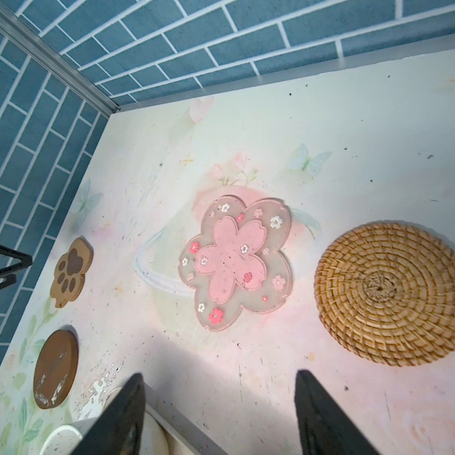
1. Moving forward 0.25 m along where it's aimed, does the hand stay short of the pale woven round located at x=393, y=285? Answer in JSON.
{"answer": false}
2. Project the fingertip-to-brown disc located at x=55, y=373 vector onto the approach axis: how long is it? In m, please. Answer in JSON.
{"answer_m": 0.211}
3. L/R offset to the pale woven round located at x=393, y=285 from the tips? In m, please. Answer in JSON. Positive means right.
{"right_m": 0.146}
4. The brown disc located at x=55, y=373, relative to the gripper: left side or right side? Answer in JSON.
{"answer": "left"}
